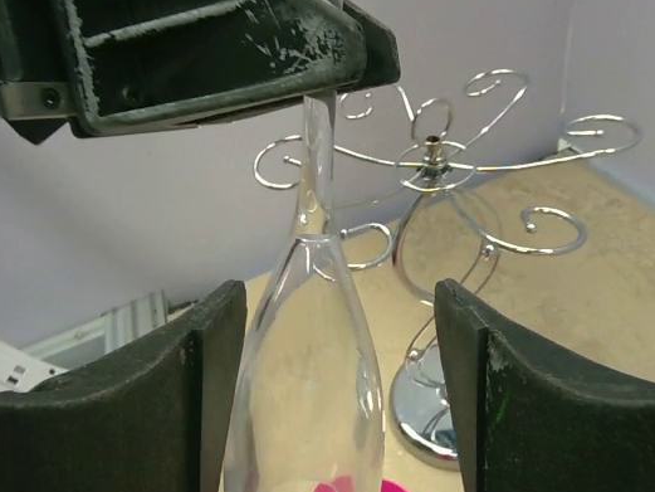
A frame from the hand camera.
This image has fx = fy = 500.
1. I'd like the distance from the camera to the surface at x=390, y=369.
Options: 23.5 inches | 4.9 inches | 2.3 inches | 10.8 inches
23.5 inches
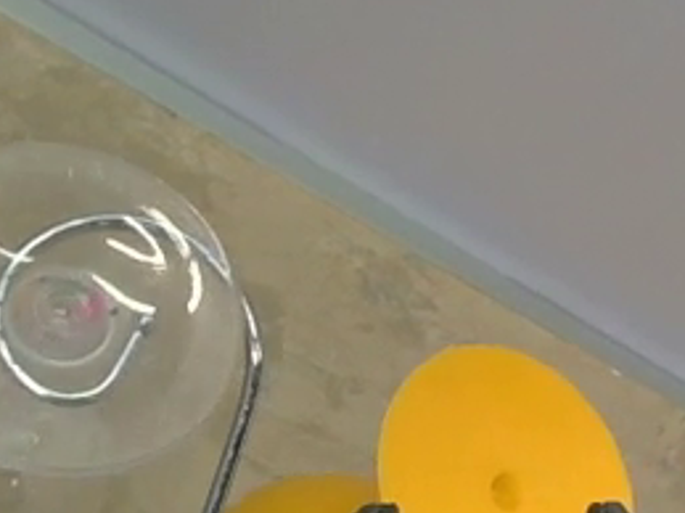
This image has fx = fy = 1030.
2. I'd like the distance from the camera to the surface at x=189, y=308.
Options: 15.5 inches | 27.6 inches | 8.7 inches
8.7 inches
